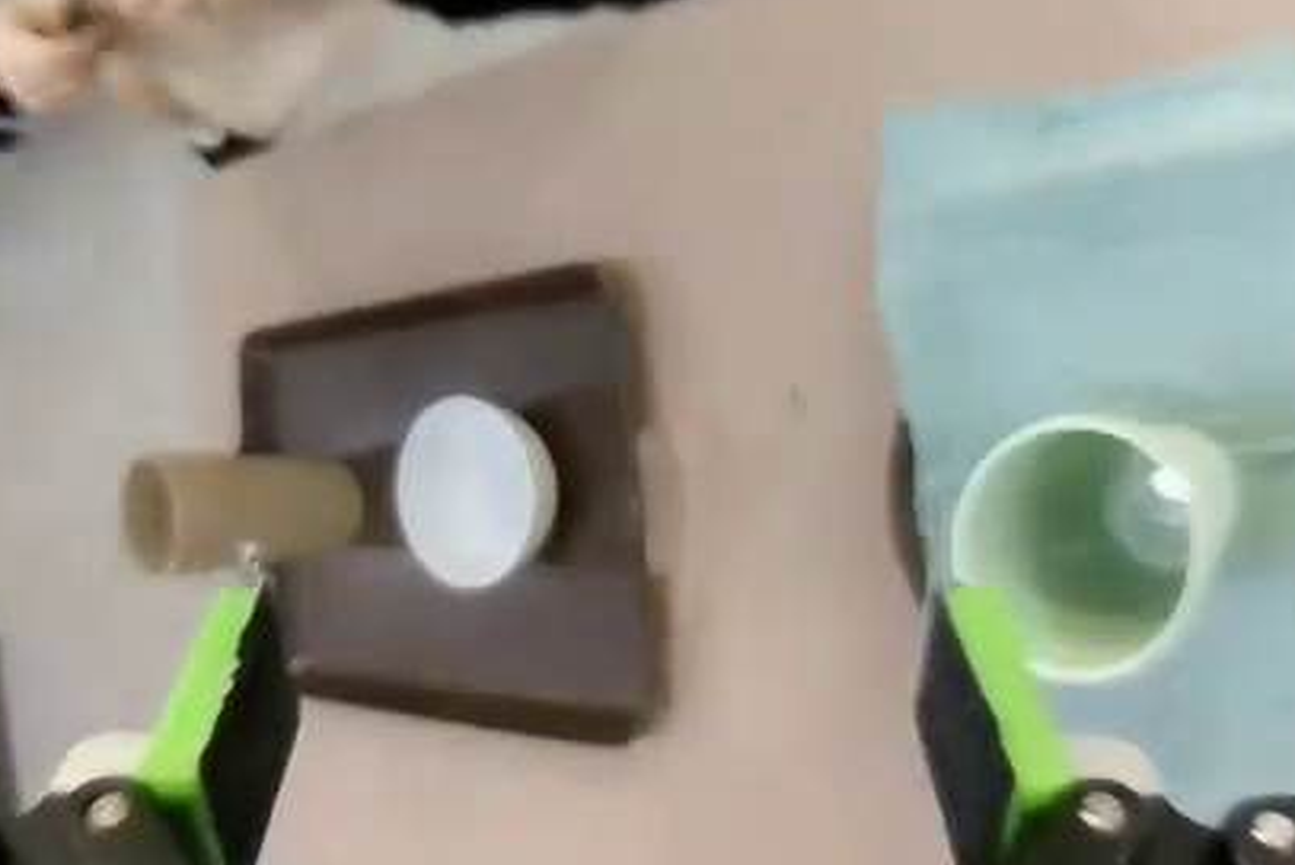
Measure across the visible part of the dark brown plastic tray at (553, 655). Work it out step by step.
Actual size ≈ 28.7 cm
Edge pixels: (434, 296), (467, 723)
Apparent size = √((467 − 434)² + (723 − 296)²) = 428 px
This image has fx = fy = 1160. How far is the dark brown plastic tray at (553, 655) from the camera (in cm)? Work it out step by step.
Distance from the camera = focal length × actual size ÷ apparent size = 1160 × 28.7 ÷ 428 = 77.8 cm
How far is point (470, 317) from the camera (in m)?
0.766
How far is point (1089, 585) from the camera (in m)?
0.437
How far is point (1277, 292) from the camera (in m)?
0.448
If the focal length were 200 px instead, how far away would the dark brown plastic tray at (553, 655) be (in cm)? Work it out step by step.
Distance from the camera = focal length × actual size ÷ apparent size = 200 × 28.7 ÷ 428 = 13.4 cm
